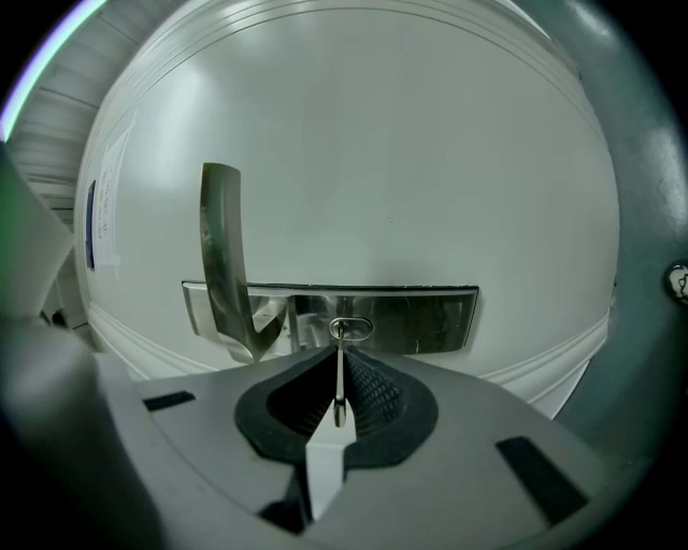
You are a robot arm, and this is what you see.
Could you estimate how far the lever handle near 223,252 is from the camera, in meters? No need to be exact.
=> 0.08
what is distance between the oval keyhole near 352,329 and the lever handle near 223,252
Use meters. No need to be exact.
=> 0.12
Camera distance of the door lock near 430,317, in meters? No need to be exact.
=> 0.14
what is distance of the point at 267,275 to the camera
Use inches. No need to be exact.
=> 6
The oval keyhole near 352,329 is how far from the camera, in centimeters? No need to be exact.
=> 14
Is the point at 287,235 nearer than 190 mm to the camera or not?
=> yes
